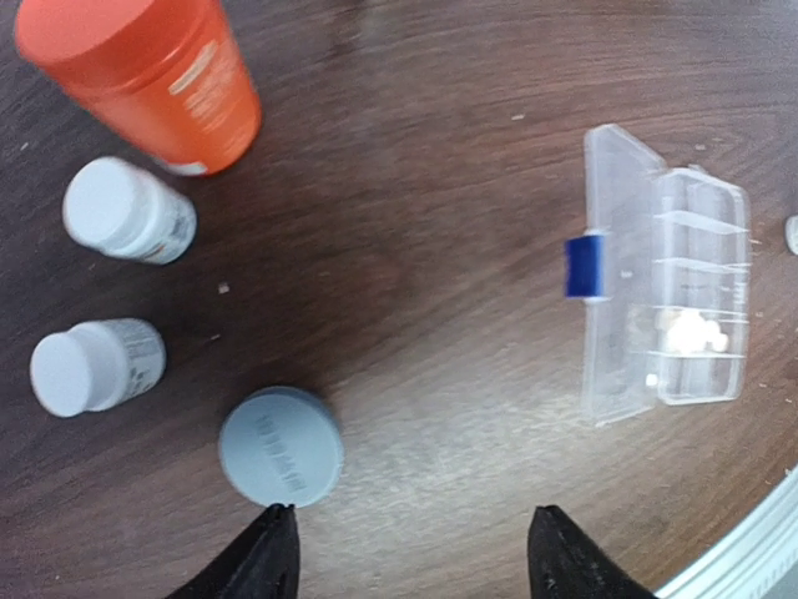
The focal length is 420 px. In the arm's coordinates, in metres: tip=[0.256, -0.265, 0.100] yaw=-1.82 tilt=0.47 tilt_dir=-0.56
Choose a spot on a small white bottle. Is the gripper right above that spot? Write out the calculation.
Small white bottle: at (97, 365)
Going straight down, the gripper lands at: (382, 433)
Offset right in the picture ≈ -0.103 m
Offset up in the picture ≈ 0.035 m
Picture right, in the arm's axes = (cos(yaw), sin(yaw)) = (cos(-1.82), sin(-1.82)) = (-0.247, -0.969)
Picture up, in the arm's axes = (-sin(yaw), cos(yaw)) = (0.969, -0.247)
Move = offset right * picture right + offset up * picture up = -0.103 * (-0.247, -0.969) + 0.035 * (0.969, -0.247) = (0.059, 0.091) m
Goal = tip + move = (0.256, -0.265) + (0.059, 0.091) = (0.315, -0.174) m
Distance to move = sqrt(0.059^2 + 0.091^2) = 0.108 m
Lined up (within 0.02 m)? 0.108 >= 0.02, so no
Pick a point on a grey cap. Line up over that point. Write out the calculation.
Grey cap: at (281, 446)
Going straight down, the gripper lands at: (382, 433)
Offset right in the picture ≈ -0.043 m
Offset up in the picture ≈ -0.001 m
Picture right, in the arm's axes = (cos(yaw), sin(yaw)) = (cos(-1.82), sin(-1.82)) = (-0.247, -0.969)
Picture up, in the arm's axes = (-sin(yaw), cos(yaw)) = (0.969, -0.247)
Move = offset right * picture right + offset up * picture up = -0.043 * (-0.247, -0.969) + (-0.001) * (0.969, -0.247) = (0.010, 0.042) m
Goal = tip + move = (0.256, -0.265) + (0.010, 0.042) = (0.266, -0.223) m
Distance to move = sqrt(0.010^2 + 0.042^2) = 0.043 m
Lined up before moving (within 0.02 m)? 0.043 >= 0.02, so no
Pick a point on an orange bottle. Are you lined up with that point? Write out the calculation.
Orange bottle: at (153, 68)
Going straight down, the gripper lands at: (382, 433)
Offset right in the picture ≈ -0.070 m
Offset up in the picture ≈ 0.115 m
Picture right, in the arm's axes = (cos(yaw), sin(yaw)) = (cos(-1.82), sin(-1.82)) = (-0.247, -0.969)
Picture up, in the arm's axes = (-sin(yaw), cos(yaw)) = (0.969, -0.247)
Move = offset right * picture right + offset up * picture up = -0.070 * (-0.247, -0.969) + 0.115 * (0.969, -0.247) = (0.129, 0.039) m
Goal = tip + move = (0.256, -0.265) + (0.129, 0.039) = (0.385, -0.226) m
Distance to move = sqrt(0.129^2 + 0.039^2) = 0.135 m
Lined up (within 0.02 m)? 0.135 >= 0.02, so no
